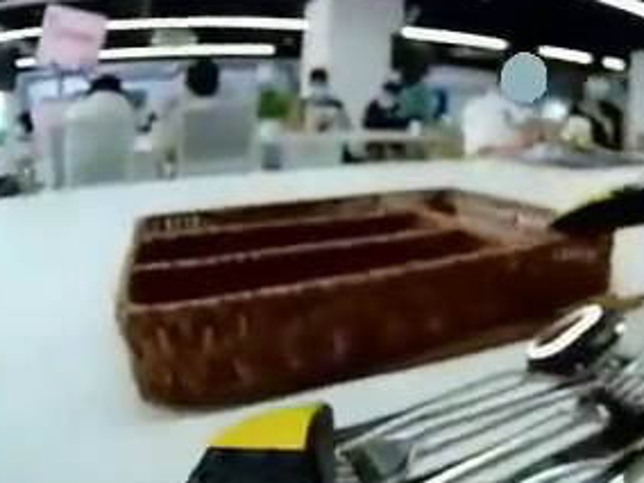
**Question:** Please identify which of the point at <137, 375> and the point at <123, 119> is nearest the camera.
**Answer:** point at <137, 375>

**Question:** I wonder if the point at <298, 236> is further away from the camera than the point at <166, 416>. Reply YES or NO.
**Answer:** YES

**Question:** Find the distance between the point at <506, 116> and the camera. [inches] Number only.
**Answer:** 60.3

